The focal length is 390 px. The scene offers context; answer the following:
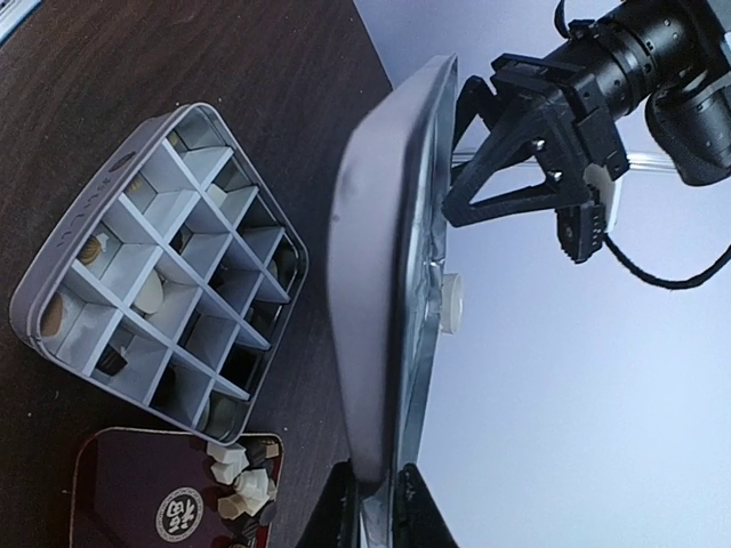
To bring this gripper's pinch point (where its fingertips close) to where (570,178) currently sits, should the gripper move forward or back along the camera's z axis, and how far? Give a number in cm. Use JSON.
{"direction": "forward", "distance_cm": 8.2}

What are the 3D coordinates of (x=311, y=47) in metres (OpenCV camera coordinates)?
(-0.072, -0.271, 0.411)

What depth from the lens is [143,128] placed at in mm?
218

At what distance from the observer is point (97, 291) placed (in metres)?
0.17

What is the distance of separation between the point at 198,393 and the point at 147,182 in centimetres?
14.9

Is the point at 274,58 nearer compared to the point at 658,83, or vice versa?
the point at 658,83

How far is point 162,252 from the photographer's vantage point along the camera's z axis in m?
0.21

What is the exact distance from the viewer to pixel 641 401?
55.2cm

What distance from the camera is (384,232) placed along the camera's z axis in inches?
1.96

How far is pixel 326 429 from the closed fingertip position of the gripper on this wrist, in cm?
45.0

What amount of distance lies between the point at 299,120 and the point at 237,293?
8.82 inches

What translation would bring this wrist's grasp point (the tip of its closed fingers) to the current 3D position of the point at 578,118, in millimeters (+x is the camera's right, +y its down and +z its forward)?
(97, -127, 64)

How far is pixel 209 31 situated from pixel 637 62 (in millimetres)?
320

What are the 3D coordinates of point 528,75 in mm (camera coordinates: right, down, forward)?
(81, -101, 172)

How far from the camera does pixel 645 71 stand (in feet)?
0.52

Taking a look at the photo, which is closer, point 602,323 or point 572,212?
point 572,212

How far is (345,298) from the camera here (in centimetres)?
5.4

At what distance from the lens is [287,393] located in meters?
0.42

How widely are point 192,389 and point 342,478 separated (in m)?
0.20

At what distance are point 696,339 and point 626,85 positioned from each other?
660 millimetres

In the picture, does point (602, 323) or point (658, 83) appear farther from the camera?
point (602, 323)

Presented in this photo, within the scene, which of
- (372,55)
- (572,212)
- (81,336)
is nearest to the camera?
(81,336)

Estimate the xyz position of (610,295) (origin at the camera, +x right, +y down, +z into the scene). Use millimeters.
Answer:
(461, 45, 649)

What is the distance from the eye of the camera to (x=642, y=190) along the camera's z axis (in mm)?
703

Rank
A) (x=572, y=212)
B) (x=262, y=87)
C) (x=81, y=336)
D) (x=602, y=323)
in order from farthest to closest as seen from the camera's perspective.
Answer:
1. (x=602, y=323)
2. (x=262, y=87)
3. (x=572, y=212)
4. (x=81, y=336)

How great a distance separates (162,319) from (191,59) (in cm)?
20.5

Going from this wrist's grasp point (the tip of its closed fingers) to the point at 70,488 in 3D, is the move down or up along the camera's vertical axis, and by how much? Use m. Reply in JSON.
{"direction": "down", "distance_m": 0.090}
